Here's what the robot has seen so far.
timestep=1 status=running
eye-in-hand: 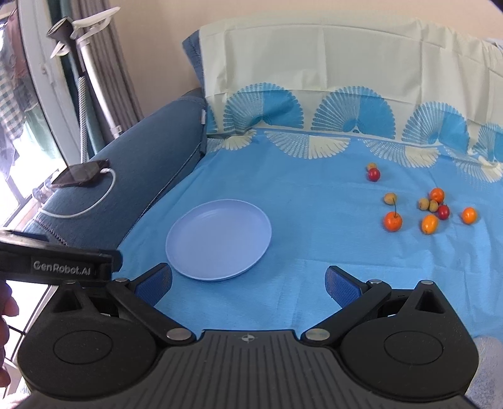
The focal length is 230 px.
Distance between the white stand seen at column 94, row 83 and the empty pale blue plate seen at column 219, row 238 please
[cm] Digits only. 75.8
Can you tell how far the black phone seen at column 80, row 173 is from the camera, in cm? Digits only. 38.6
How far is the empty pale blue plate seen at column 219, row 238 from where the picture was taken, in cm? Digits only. 43.1
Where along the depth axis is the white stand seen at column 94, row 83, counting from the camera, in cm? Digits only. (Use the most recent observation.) 63.1
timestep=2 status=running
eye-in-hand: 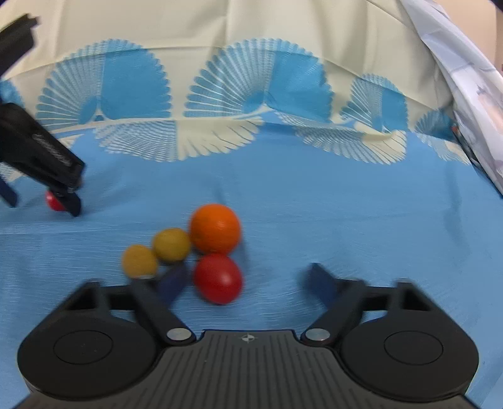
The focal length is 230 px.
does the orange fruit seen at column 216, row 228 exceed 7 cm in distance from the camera yes
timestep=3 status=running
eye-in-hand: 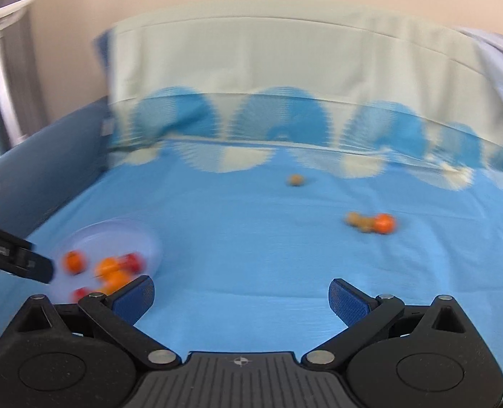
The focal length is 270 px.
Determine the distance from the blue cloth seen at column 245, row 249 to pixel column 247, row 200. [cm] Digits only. 12.9
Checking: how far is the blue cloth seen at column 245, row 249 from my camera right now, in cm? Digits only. 40.2
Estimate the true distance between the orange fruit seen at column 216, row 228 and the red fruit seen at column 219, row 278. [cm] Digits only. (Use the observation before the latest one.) 3.4
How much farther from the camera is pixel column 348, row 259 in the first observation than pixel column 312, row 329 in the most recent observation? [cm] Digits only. 7.5
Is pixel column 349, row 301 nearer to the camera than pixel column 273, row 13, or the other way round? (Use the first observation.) pixel column 349, row 301
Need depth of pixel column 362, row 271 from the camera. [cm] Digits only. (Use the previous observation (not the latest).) 15.0
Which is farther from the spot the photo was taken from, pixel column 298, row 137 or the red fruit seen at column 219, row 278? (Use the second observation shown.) pixel column 298, row 137
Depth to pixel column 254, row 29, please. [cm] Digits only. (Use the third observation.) 56.7
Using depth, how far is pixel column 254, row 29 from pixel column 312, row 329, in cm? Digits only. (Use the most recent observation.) 64.9
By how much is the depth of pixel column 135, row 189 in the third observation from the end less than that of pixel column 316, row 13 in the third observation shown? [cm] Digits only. 9.2
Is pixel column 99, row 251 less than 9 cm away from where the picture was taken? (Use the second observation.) no
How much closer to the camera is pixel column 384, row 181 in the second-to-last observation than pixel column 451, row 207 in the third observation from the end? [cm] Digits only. 12.0
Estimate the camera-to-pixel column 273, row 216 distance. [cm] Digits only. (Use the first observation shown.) 46.1
